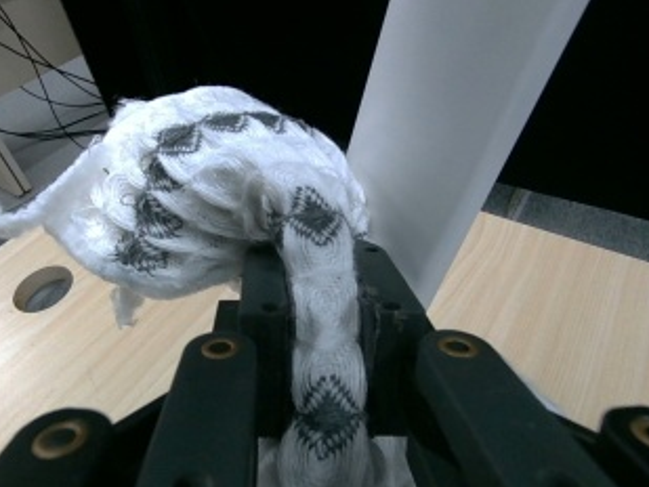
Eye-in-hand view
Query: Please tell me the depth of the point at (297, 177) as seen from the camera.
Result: About 89 millimetres
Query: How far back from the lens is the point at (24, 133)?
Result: About 1735 millimetres
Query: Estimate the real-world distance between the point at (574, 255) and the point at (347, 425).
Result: About 336 millimetres
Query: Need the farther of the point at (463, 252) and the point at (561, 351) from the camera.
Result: The point at (463, 252)
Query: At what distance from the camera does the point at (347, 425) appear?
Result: About 75 millimetres
